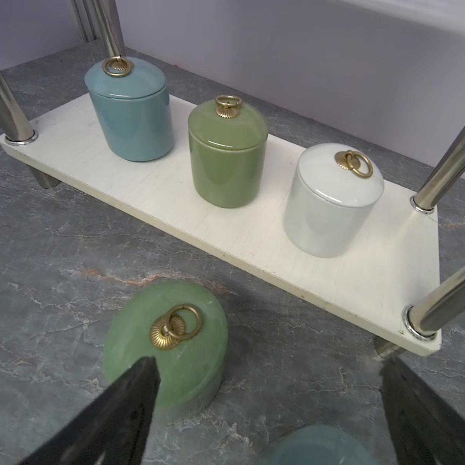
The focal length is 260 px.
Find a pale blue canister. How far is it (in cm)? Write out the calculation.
Position in the image: (126, 84)
Endpoints: (98, 120), (169, 95)
Size in the image = sqrt((169 - 98)^2 + (120 - 95)^2) = 75 px
True size ≈ 7.5 cm
Distance = focal length * true size / size in the image = 260 * 7.5 / 75 = 26.0 cm
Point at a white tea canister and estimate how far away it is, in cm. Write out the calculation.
Position in the image: (338, 179)
Endpoints: (296, 245), (357, 150)
Size in the image = sqrt((357 - 296)^2 + (245 - 150)^2) = 113 px
True size ≈ 9.8 cm
Distance = focal length * true size / size in the image = 260 * 9.8 / 113 = 22.5 cm
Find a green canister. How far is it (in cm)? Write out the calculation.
Position in the image: (226, 123)
Endpoints: (190, 151), (264, 151)
Size in the image = 264 - 190 = 74 px
True size ≈ 6.9 cm
Distance = focal length * true size / size in the image = 260 * 6.9 / 74 = 24.2 cm
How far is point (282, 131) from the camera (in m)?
0.514
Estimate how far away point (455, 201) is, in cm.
46.3
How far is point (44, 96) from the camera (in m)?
0.468
